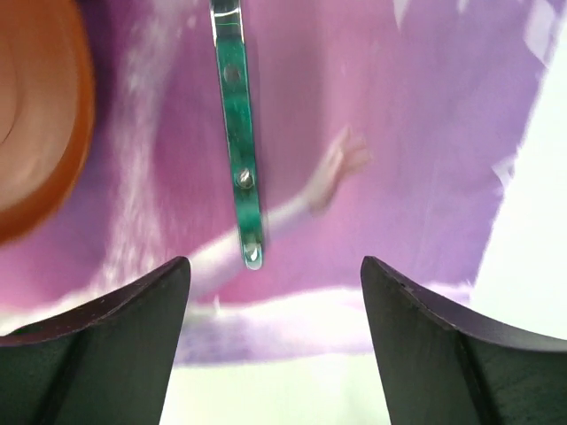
- Of the point at x=447, y=391 and the spoon handle at x=241, y=150, which lies nearer to the camera?
- the point at x=447, y=391
- the depth at the point at x=184, y=226? Roughly is fine.
- ~183 mm
- Camera-to-point at x=548, y=235 range? Roughly is fine.
- ~209 mm
- Is the point at x=322, y=230 or the point at x=462, y=388 the nearer one?
- the point at x=462, y=388
- is the camera less than 200 mm away from the point at x=399, y=364
Return a boolean.
- true
